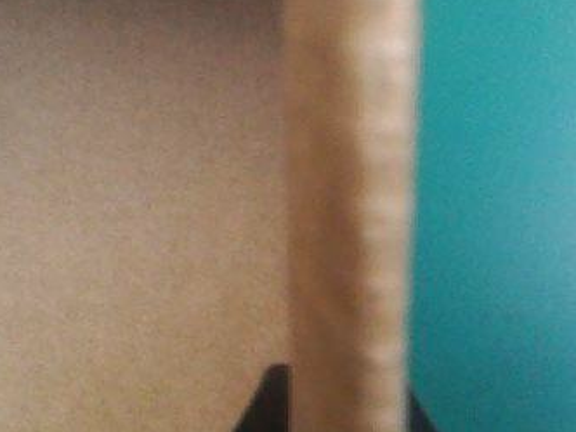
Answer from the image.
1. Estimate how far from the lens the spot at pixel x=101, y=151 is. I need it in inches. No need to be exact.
8 in
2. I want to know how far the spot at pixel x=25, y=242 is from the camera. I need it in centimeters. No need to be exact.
20 cm
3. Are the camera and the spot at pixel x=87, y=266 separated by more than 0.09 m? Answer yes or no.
Yes
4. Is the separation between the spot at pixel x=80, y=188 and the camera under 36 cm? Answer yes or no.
Yes
